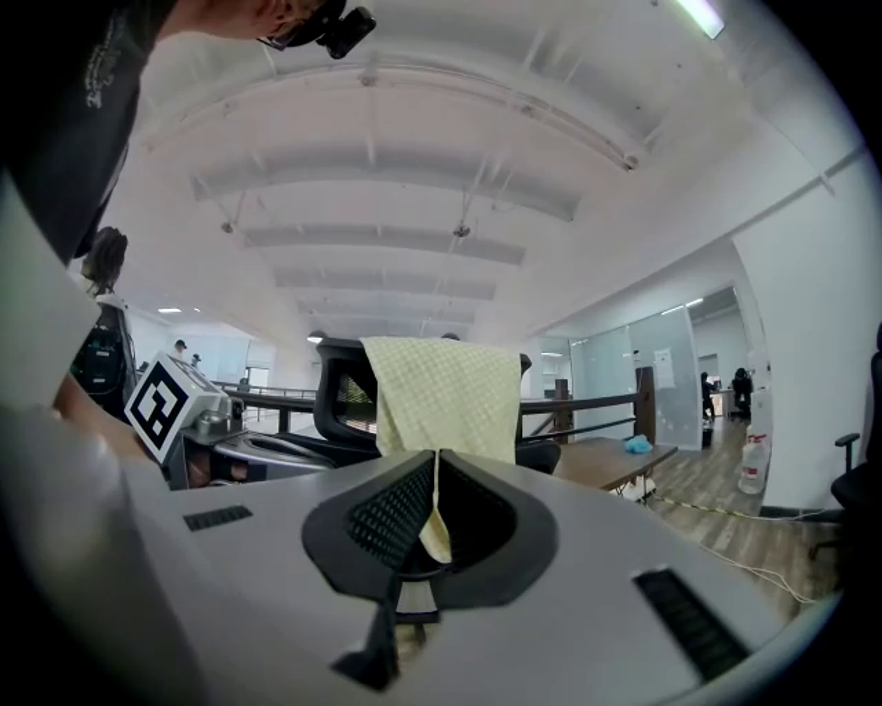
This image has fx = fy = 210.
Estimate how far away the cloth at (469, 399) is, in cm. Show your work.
True size: about 12.6 cm
Endpoints: (378, 394), (519, 403)
Apparent size = sqrt((519 - 378)^2 + (403 - 394)^2) = 141 px
Distance = focal length * true size / apparent size = 210 * 12.6 / 141 = 18.8 cm
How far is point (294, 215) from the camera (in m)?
2.558
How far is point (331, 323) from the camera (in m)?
5.609
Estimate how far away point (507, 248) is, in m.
3.480
